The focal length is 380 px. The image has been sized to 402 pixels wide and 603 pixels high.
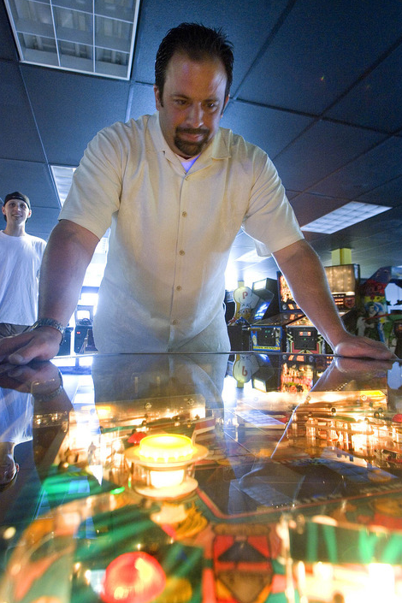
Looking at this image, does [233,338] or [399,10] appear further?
[233,338]

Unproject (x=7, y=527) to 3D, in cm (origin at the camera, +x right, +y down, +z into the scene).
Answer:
(-10, 12, 21)

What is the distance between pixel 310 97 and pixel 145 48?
118cm

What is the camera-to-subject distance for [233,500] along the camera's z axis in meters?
0.24

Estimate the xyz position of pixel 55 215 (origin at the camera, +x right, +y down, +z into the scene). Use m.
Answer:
(-2.04, -1.21, 5.39)

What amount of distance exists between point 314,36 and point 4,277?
8.05 feet

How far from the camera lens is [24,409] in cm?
47

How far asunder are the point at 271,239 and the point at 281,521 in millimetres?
1215

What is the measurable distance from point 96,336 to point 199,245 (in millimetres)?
502

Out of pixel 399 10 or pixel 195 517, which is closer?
pixel 195 517

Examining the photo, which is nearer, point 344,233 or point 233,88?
point 233,88

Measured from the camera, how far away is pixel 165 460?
0.98 ft

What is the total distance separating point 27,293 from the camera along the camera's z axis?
2.69 meters

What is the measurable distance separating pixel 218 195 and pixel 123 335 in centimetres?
59

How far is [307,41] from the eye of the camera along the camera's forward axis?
2242mm

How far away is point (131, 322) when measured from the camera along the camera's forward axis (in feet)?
4.25

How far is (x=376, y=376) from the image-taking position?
75 cm

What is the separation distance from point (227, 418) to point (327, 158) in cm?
374

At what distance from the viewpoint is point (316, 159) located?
368 cm

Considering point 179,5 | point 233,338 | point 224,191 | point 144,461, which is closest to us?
point 144,461

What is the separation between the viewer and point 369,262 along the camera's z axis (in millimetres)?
8317

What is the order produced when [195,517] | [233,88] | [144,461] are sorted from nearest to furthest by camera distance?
1. [195,517]
2. [144,461]
3. [233,88]

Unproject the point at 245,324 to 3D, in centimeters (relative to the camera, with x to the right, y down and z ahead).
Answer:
(73, 37, 620)
